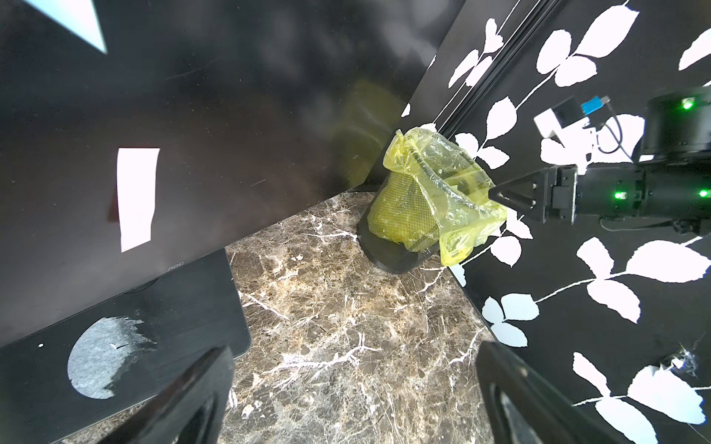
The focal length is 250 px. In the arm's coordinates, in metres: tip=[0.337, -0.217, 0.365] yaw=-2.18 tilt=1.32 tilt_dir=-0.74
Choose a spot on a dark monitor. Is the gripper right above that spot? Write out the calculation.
Dark monitor: pixel (267, 91)
Going straight down, the gripper lands: below the image
Gap right in the image ≈ -0.071 m
Gap up in the image ≈ 0.153 m
Image right, in the arm's axes = (cos(yaw), sin(yaw)) = (cos(-2.18), sin(-2.18)) = (-0.572, -0.820)
Image up, in the arm's axes = (-sin(yaw), cos(yaw)) = (0.820, -0.572)
Move = gap right * image right + gap up * image up = -0.071 * (-0.572, -0.820) + 0.153 * (0.820, -0.572) = (0.166, -0.029) m
Goal = tip + move = (0.337, -0.217) + (0.166, -0.029) = (0.503, -0.246) m
Length of the move = sqrt(0.166^2 + (-0.029)^2) = 0.169 m
Lined up (within 0.02 m)? 0.169 >= 0.02, so no
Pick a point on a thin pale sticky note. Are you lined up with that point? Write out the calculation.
Thin pale sticky note: pixel (137, 161)
Going straight down, the gripper lands: below the image
Gap right in the image ≈ -0.125 m
Gap up in the image ≈ 0.096 m
Image right, in the arm's axes = (cos(yaw), sin(yaw)) = (cos(-2.18), sin(-2.18)) = (-0.572, -0.820)
Image up, in the arm's axes = (-sin(yaw), cos(yaw)) = (0.820, -0.572)
Move = gap right * image right + gap up * image up = -0.125 * (-0.572, -0.820) + 0.096 * (0.820, -0.572) = (0.150, 0.048) m
Goal = tip + move = (0.337, -0.217) + (0.150, 0.048) = (0.487, -0.169) m
Length of the move = sqrt(0.150^2 + 0.048^2) = 0.157 m
Lined up (within 0.02 m)? 0.157 >= 0.02, so no
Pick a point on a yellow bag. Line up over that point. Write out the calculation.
Yellow bag: pixel (433, 204)
Going straight down, the gripper lands: below the image
Gap right in the image ≈ 0.223 m
Gap up in the image ≈ 0.313 m
Image right, in the arm's axes = (cos(yaw), sin(yaw)) = (cos(-2.18), sin(-2.18)) = (-0.572, -0.820)
Image up, in the arm's axes = (-sin(yaw), cos(yaw)) = (0.820, -0.572)
Move = gap right * image right + gap up * image up = 0.223 * (-0.572, -0.820) + 0.313 * (0.820, -0.572) = (0.129, -0.362) m
Goal = tip + move = (0.337, -0.217) + (0.129, -0.362) = (0.466, -0.579) m
Length of the move = sqrt(0.129^2 + (-0.362)^2) = 0.384 m
Lined up already (within 0.02 m)? 0.384 >= 0.02, so no
